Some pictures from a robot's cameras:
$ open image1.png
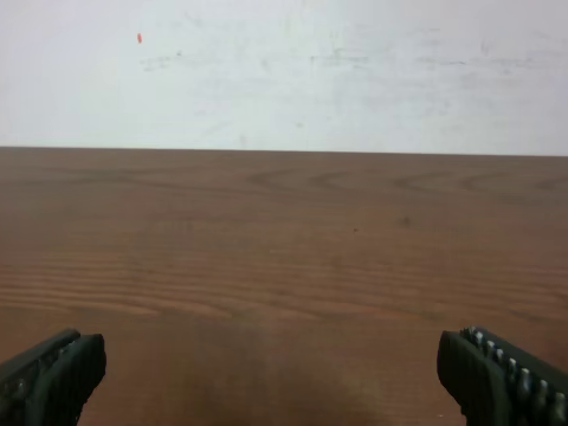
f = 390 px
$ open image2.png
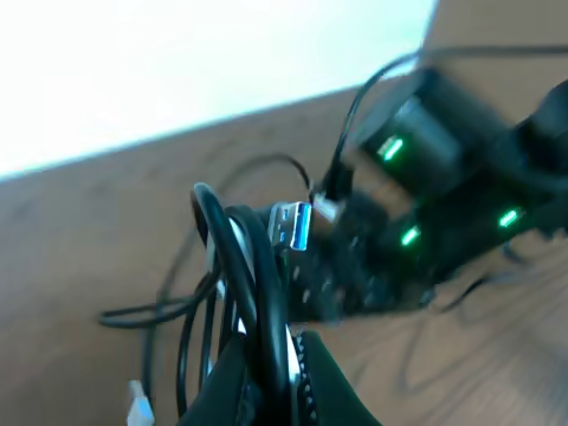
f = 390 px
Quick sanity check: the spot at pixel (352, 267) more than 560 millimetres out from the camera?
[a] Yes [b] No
b
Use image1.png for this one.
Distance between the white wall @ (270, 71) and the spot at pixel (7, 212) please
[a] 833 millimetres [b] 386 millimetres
b
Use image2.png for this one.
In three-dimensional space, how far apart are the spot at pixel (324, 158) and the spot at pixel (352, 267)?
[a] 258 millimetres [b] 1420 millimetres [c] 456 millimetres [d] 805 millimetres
c
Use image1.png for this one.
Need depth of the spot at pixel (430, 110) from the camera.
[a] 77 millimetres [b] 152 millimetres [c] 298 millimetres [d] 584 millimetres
d
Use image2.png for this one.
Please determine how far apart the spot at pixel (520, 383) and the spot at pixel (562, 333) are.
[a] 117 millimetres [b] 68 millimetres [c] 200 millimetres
a
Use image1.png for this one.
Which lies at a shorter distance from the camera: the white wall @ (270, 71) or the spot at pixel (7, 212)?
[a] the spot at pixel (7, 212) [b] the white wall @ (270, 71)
a
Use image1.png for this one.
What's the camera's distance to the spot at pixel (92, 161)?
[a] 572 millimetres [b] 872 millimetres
a
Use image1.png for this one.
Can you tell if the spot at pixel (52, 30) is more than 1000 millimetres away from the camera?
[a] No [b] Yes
a
